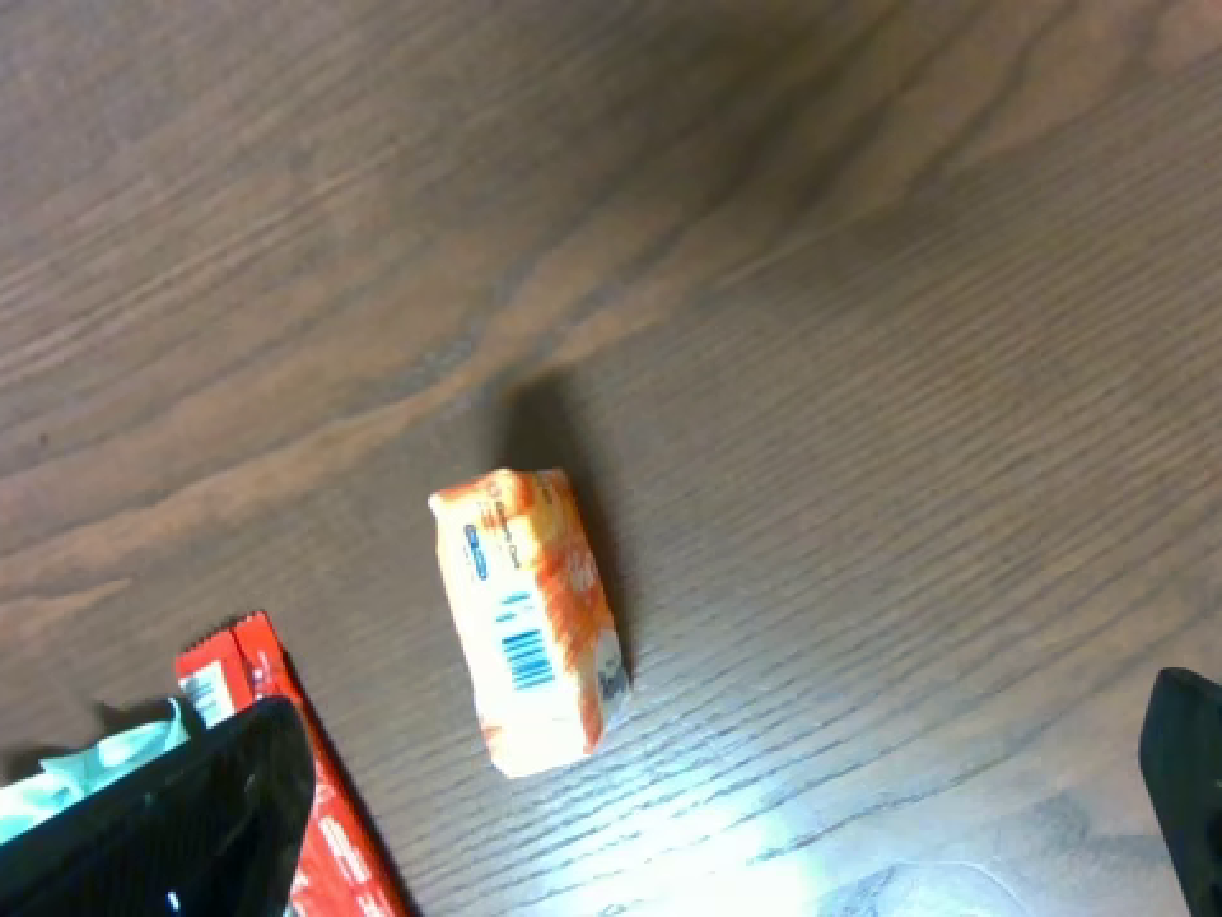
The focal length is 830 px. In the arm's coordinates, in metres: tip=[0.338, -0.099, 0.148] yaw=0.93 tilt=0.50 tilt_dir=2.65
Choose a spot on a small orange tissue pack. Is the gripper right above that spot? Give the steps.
Small orange tissue pack: pixel (530, 612)
Where the gripper would land: (752, 602)
Error right in the image ≈ -0.052 m
Error up in the image ≈ 0.003 m
Image right, in the arm's axes = (cos(yaw), sin(yaw)) = (cos(0.93), sin(0.93)) = (0.598, 0.802)
Image up, in the arm's axes = (-sin(yaw), cos(yaw)) = (-0.802, 0.598)
Move = error right · image right + error up · image up = -0.052 · (0.598, 0.802) + 0.003 · (-0.802, 0.598) = (-0.034, -0.040) m
Target = tip + move = (0.338, -0.099) + (-0.034, -0.040) = (0.304, -0.139) m
Length of the move = √((-0.034)² + (-0.040)²) = 0.052 m
Lined up (within 0.02 m)? 0.052 ≥ 0.02, so no
